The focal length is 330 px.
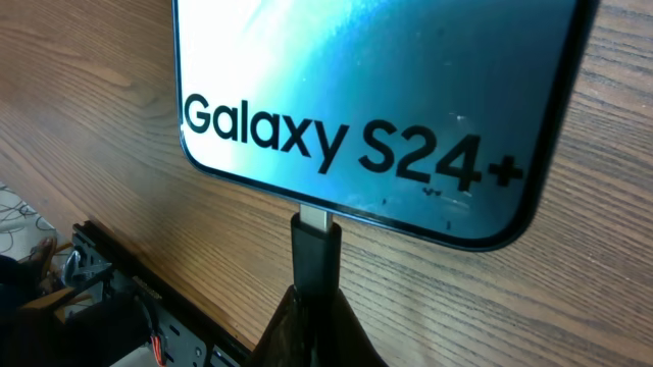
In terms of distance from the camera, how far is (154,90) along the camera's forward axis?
13.08 inches

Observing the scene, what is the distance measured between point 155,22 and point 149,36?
1.5cm

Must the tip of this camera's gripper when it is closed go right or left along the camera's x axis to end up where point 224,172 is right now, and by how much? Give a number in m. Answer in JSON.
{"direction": "left", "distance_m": 0.022}

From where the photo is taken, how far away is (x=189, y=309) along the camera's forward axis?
36.0 cm

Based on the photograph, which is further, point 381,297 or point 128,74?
point 128,74

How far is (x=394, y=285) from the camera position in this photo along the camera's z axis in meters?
0.25

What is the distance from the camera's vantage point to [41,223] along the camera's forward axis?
2.08 meters

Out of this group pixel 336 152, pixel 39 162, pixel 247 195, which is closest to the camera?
pixel 336 152

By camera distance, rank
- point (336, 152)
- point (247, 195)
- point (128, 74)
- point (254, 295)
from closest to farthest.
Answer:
point (336, 152)
point (247, 195)
point (254, 295)
point (128, 74)

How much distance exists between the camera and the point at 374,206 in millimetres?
61

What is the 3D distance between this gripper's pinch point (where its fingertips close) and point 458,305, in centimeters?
17.5

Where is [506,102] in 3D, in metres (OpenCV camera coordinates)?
(0.027, -0.012, 0.048)

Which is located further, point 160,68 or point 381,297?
point 160,68

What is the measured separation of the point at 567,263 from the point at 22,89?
2.118ft

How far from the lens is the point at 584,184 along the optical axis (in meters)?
0.19

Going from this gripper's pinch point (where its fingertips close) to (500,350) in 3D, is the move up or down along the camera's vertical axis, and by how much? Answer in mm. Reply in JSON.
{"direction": "down", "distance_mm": 80}

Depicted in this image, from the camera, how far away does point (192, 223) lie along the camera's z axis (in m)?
0.34

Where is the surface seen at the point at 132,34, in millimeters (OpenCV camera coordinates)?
(-194, -150, 333)

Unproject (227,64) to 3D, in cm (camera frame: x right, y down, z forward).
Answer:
(-2.0, -2.4, 6.8)

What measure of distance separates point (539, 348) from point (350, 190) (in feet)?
0.75

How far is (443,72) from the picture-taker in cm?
5.1

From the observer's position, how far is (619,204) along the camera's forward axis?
18.1cm

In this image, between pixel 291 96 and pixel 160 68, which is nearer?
pixel 291 96

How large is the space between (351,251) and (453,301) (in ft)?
0.27

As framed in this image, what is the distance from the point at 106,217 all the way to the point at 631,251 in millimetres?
504

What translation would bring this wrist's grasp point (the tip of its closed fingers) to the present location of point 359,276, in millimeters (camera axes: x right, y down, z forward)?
(29, 41, 169)
